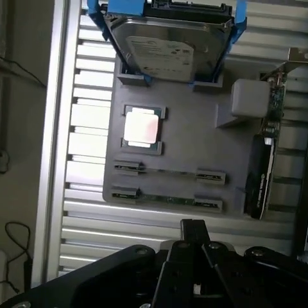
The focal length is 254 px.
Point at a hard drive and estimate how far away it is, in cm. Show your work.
Pixel: (163, 48)
Edge pixels: (110, 41), (235, 41)
Size in pixels = 235 - 110 = 125 px
True size ~ 11.4 cm
Depth = focal length * true size / size in pixels = 254 * 11.4 / 125 = 23.2 cm
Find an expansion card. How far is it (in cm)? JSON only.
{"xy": [263, 160], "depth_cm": 26.5}
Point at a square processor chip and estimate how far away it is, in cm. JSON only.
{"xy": [142, 127], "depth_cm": 32.6}
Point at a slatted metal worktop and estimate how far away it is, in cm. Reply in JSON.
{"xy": [89, 217], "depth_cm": 36.0}
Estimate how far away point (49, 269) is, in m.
0.363
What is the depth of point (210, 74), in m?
0.293
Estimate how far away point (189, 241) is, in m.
0.119
